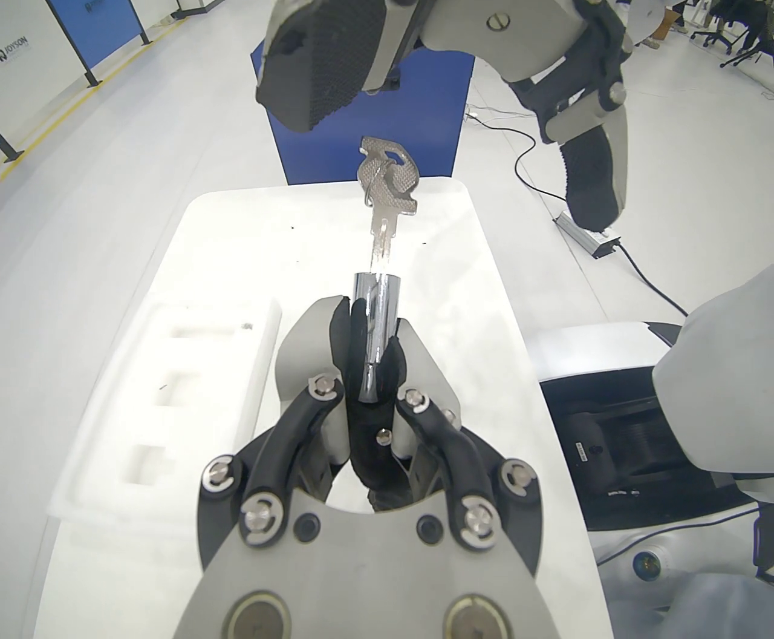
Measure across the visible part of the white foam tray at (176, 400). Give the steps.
Actual size: about 28.1 cm
Edge pixels: (127, 531), (212, 307)
Size in pixels = sqrt((212 - 127)^2 + (531 - 307)^2) = 240 px
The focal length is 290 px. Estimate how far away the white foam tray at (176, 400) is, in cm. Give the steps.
Depth = focal length * actual size / size in pixels = 290 * 28.1 / 240 = 34.0 cm
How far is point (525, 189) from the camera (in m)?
1.581
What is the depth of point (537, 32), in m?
0.097
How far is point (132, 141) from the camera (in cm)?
203.3
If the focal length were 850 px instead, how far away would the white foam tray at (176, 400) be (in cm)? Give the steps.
Depth = focal length * actual size / size in pixels = 850 * 28.1 / 240 = 99.5 cm
